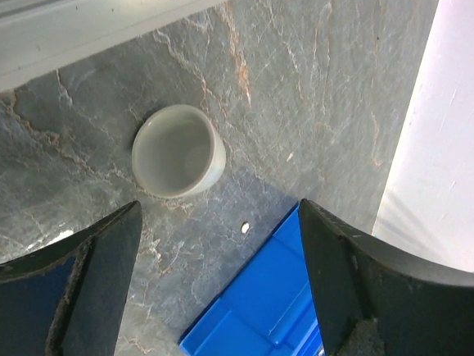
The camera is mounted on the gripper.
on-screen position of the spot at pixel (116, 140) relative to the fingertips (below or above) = above
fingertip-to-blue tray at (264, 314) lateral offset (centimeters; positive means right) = 3.7
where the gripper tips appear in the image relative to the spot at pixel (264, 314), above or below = above
